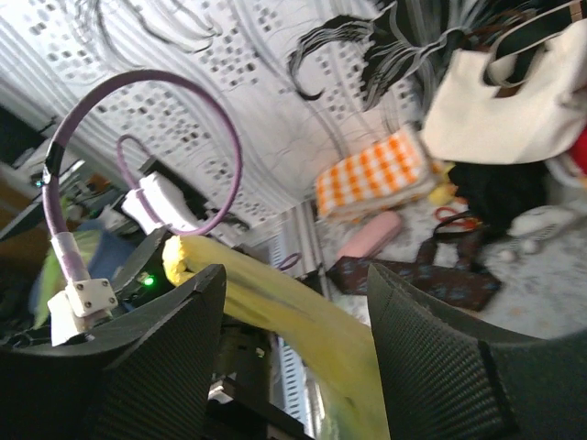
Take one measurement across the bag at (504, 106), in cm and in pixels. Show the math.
Real size ≈ 20.6 cm
Edge pixels: (504, 34), (504, 163)
Apparent size = 163 − 34 = 129 px
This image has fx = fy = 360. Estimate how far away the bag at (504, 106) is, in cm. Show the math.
Distance = focal length × real size / apparent size = 360 × 20.6 / 129 = 57.5 cm
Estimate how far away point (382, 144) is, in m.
0.809
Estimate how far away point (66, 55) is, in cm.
60.7
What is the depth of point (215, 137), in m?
0.783
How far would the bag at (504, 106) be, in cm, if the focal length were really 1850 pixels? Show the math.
Distance = focal length × real size / apparent size = 1850 × 20.6 / 129 = 295.4 cm
